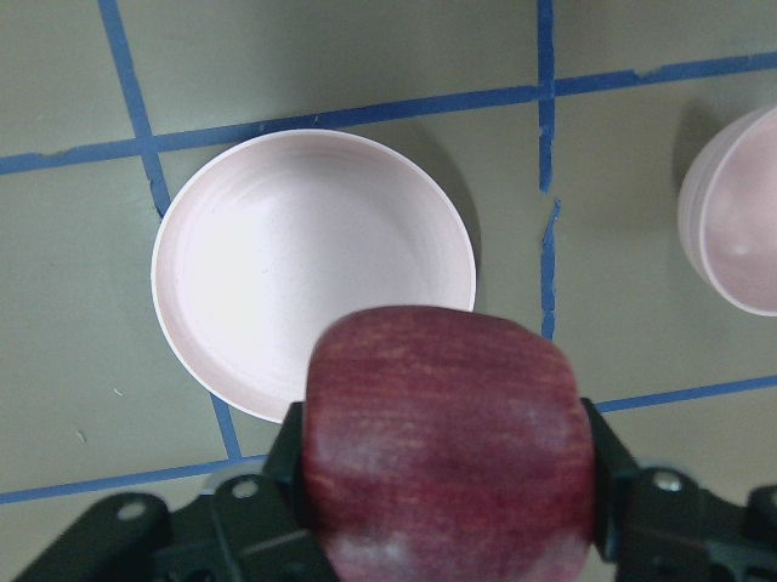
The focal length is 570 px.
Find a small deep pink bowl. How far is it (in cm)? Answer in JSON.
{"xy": [726, 218], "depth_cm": 38.1}
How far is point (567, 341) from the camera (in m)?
0.408
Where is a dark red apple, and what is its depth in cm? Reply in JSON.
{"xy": [449, 449], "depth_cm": 11.9}
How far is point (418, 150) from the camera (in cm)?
34.7
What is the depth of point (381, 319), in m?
0.143
